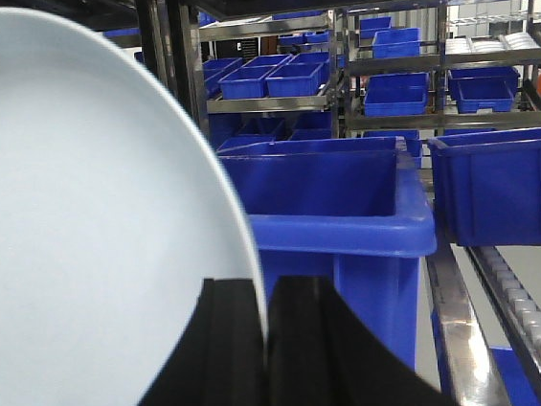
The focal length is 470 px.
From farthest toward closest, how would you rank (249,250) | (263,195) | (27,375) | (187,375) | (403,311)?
(263,195)
(403,311)
(27,375)
(249,250)
(187,375)

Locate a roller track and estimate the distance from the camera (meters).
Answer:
(529, 322), 0.512 meters

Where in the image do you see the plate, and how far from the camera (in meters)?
(71, 236), 0.165 meters

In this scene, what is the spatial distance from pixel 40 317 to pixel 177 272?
0.06 metres

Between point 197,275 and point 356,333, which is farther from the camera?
point 197,275

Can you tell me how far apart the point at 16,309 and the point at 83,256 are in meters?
0.04

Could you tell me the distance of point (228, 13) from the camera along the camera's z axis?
0.99 meters

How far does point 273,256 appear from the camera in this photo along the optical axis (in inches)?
11.76

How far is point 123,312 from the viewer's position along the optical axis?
0.16 m

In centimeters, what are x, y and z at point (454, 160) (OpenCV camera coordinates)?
(29.8, -7.0, 78.0)

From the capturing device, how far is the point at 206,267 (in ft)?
0.49

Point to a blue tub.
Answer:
(338, 207)

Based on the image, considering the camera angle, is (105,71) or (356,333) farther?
(105,71)

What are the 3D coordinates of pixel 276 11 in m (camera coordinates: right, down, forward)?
(0.012, -0.398, 0.971)

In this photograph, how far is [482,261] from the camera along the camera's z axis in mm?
743

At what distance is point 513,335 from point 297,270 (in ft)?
1.13

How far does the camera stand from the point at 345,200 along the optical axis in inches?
30.11

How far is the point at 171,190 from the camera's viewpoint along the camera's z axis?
0.499 feet

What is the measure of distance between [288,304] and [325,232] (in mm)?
166

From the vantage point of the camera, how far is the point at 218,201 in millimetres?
146
